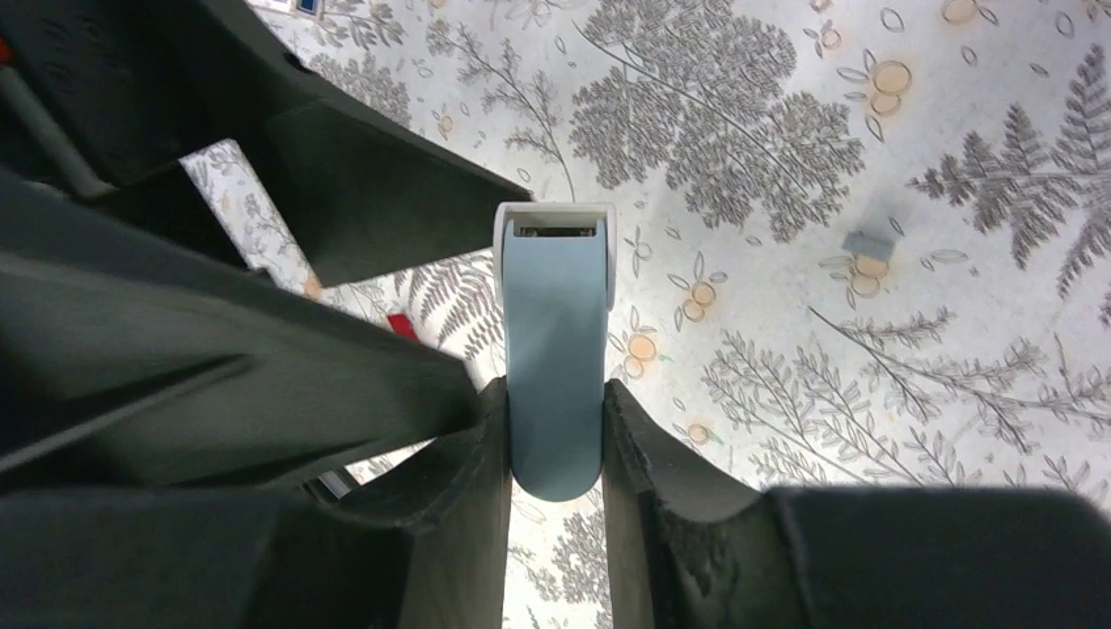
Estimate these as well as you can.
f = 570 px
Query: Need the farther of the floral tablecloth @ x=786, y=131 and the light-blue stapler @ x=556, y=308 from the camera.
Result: the floral tablecloth
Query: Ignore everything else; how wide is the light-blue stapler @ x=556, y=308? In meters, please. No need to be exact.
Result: 0.02m
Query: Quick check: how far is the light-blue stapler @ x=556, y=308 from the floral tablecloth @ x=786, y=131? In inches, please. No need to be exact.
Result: 5in
